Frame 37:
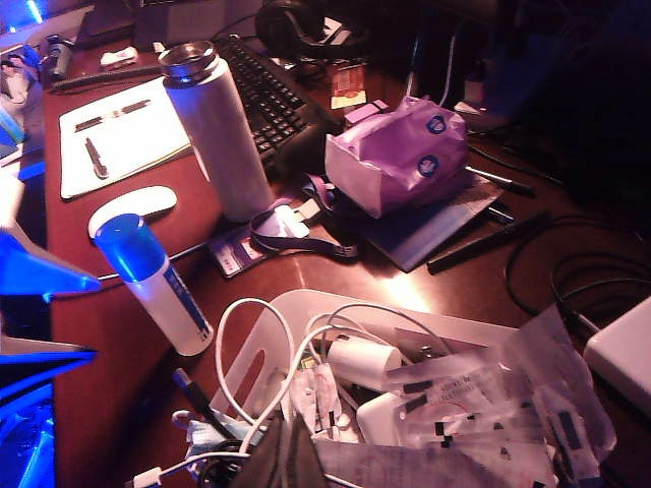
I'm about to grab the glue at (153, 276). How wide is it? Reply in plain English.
From the image, the width of the glue at (153, 276) is estimated at 38 mm.
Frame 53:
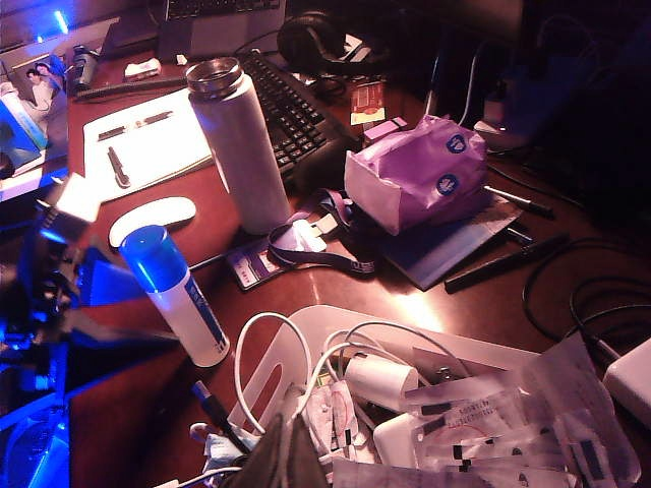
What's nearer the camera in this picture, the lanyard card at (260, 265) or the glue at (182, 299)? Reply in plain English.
Between the lanyard card at (260, 265) and the glue at (182, 299), the one more in the foreground is the glue.
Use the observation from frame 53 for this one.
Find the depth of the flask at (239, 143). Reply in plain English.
The estimated depth of the flask at (239, 143) from the camera is 478 mm.
